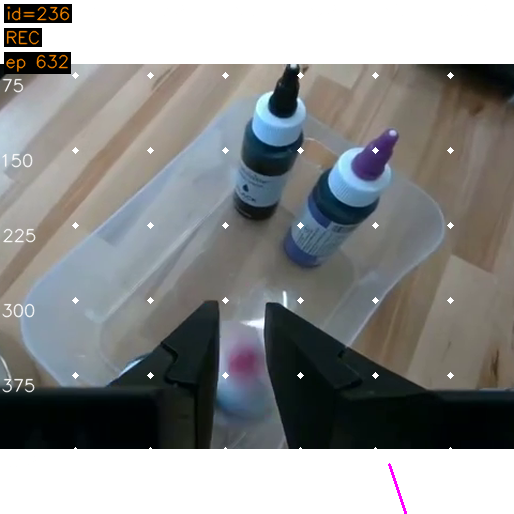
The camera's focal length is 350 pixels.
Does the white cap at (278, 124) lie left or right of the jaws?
right
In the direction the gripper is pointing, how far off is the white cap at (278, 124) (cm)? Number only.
10.2
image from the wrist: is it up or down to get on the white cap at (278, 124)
up
